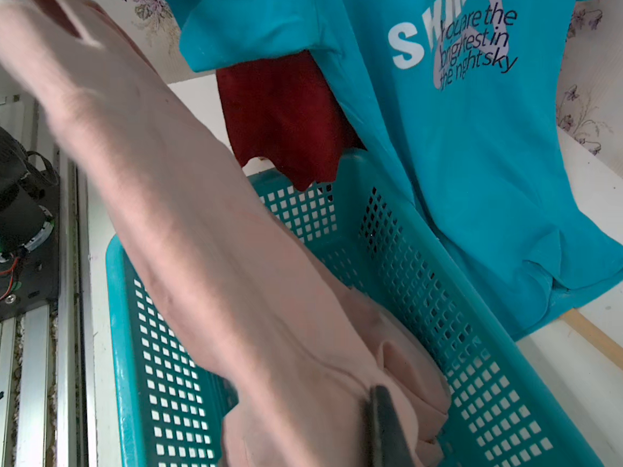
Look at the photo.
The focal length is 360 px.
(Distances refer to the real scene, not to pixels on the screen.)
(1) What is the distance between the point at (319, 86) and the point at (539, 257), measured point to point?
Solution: 0.295 meters
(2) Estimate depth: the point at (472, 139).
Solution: 0.386 meters
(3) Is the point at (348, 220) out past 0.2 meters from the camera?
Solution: yes
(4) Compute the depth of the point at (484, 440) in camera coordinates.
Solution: 0.299 meters
